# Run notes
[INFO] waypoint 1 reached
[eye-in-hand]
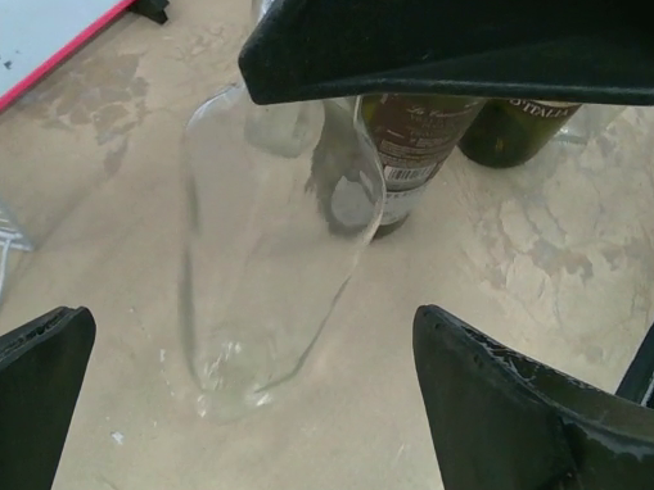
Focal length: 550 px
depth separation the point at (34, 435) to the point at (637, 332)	0.303 meters
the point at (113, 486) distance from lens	0.310 meters
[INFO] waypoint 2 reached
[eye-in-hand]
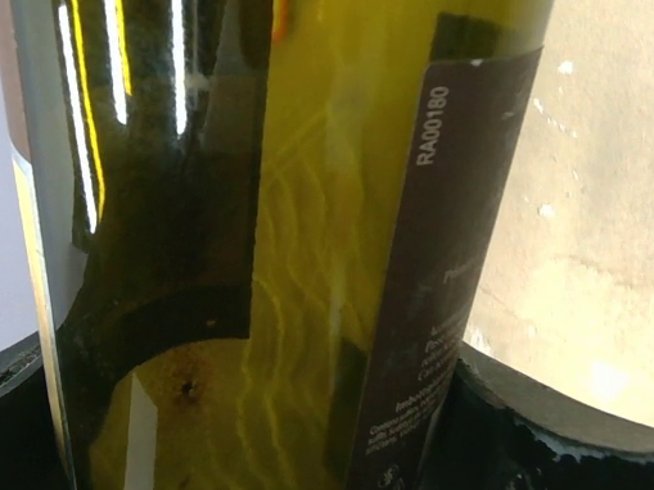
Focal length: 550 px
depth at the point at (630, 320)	0.263 meters
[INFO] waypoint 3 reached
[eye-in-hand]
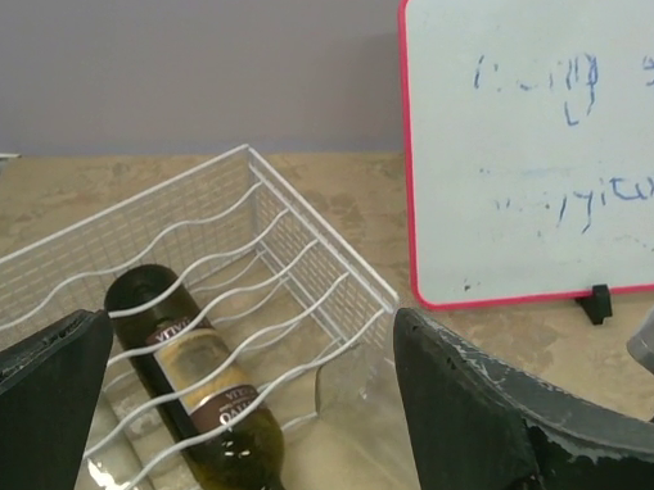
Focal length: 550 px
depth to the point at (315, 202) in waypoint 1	0.188 meters
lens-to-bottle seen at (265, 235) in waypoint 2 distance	0.060 meters
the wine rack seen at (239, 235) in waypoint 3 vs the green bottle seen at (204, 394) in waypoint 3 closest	the green bottle
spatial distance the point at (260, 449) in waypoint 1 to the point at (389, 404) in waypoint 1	0.087 meters
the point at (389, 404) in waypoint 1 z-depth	0.359 meters
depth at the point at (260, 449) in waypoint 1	0.334 meters
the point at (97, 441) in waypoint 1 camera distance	0.318 meters
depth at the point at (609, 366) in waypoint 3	0.535 meters
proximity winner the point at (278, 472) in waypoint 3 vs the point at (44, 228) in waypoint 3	the point at (278, 472) in waypoint 3
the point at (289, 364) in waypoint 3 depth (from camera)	0.514 meters
